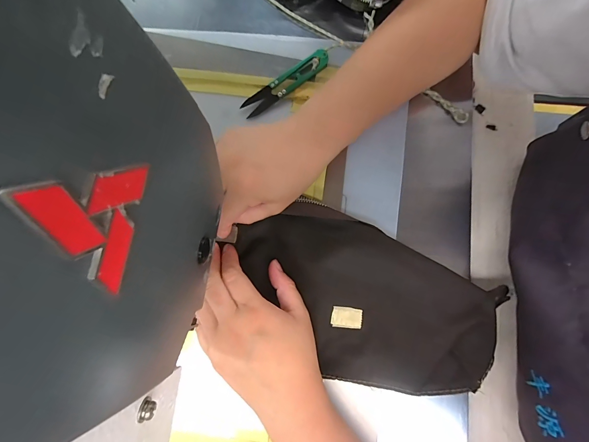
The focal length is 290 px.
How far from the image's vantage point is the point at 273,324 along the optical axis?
0.730 feet

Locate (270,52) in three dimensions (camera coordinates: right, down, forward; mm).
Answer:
(-27, -186, 325)

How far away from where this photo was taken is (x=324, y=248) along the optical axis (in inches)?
10.06

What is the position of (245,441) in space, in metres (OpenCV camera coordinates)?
(-0.041, 0.185, 0.246)

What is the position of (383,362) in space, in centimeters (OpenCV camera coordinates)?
(7.7, 12.2, 25.3)

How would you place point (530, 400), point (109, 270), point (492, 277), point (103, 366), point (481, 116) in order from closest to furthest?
1. point (109, 270)
2. point (103, 366)
3. point (530, 400)
4. point (492, 277)
5. point (481, 116)

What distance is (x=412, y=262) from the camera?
0.25 meters

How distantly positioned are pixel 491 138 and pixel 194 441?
1.324 feet

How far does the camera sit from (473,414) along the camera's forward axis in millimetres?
260

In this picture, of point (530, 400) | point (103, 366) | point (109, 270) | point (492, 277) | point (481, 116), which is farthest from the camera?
point (481, 116)

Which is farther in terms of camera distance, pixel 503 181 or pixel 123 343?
pixel 503 181

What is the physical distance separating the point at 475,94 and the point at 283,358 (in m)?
0.33

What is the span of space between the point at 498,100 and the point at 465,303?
0.737ft

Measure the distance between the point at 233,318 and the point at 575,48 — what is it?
0.32m

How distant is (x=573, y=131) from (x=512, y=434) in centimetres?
24.9

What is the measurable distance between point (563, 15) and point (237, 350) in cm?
33.2

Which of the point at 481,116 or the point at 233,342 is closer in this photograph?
the point at 233,342

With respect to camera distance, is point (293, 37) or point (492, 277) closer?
point (492, 277)

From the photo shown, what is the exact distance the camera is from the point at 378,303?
252 millimetres

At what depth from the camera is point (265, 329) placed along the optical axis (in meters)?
0.22

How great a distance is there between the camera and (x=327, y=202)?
29.4 cm

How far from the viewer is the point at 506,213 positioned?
0.29m

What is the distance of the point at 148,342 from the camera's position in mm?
114
